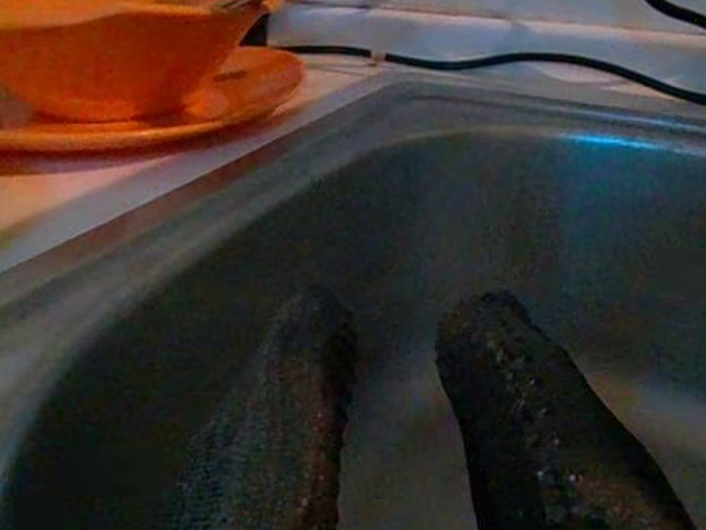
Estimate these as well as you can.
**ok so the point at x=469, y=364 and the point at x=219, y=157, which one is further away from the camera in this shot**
The point at x=219, y=157

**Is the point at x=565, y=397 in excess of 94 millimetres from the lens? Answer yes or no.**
No

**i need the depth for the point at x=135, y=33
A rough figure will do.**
250 millimetres

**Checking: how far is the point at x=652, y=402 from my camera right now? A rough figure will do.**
347 millimetres

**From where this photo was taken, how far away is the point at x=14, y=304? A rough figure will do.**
167 millimetres

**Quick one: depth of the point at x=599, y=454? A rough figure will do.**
63 millimetres

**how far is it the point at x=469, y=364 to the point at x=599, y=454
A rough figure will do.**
24 millimetres

